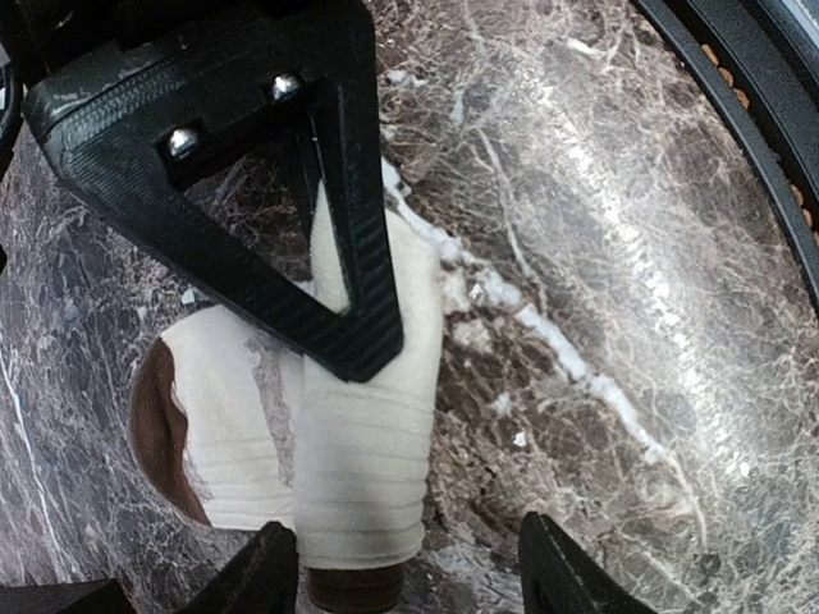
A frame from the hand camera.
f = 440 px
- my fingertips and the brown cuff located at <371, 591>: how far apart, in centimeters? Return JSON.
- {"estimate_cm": 1.8}
